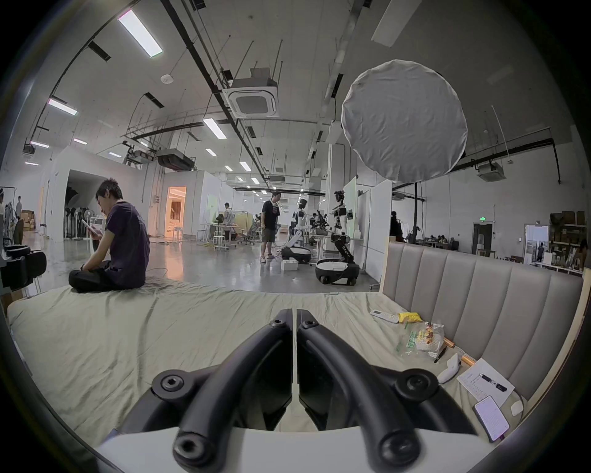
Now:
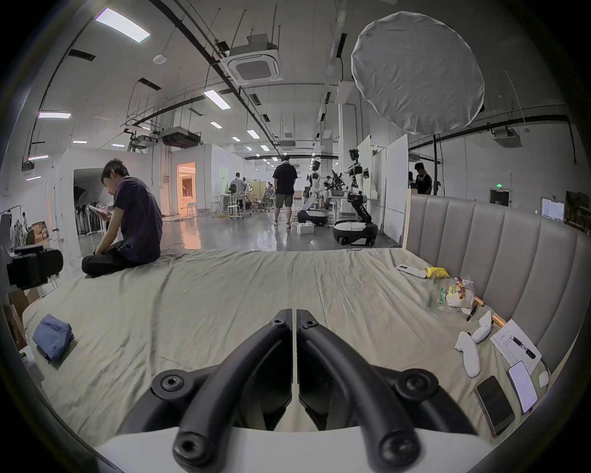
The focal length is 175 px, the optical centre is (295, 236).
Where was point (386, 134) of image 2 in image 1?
[372, 174]
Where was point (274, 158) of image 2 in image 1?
[263, 191]
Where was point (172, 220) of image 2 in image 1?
[157, 242]
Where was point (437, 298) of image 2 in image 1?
[406, 343]
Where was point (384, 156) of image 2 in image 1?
[369, 197]
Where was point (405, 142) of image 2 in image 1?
[389, 185]
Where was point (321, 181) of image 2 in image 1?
[307, 218]
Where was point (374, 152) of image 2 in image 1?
[359, 193]
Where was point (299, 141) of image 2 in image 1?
[289, 176]
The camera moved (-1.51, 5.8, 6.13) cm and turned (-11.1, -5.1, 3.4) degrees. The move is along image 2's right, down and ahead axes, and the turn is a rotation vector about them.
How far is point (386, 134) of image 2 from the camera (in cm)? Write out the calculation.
In image 1: (372, 174)
Lens distortion: too large to triangulate
Estimated depth: about 548.5 cm
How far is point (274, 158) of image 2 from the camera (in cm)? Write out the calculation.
In image 1: (263, 191)
Lens distortion: small
With the camera's turn undone = (263, 191) rotated by (11.1, 5.1, -3.4) degrees = (273, 155)
Parallax in y = 155 - 158 = -3 px, too small to triangulate
Estimated depth: about 669.4 cm
